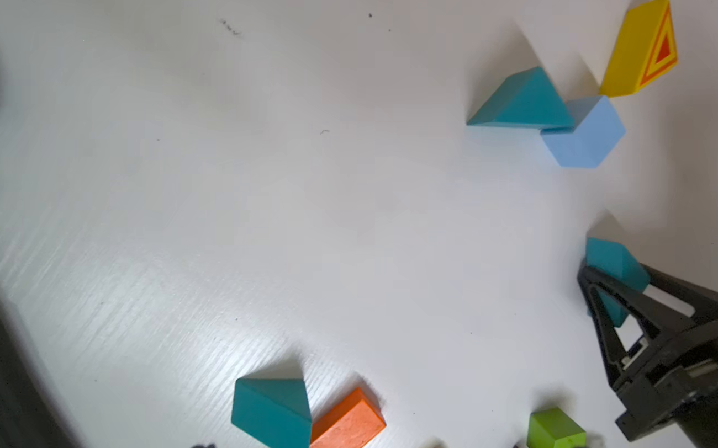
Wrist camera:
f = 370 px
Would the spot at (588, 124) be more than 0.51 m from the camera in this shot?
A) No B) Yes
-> A
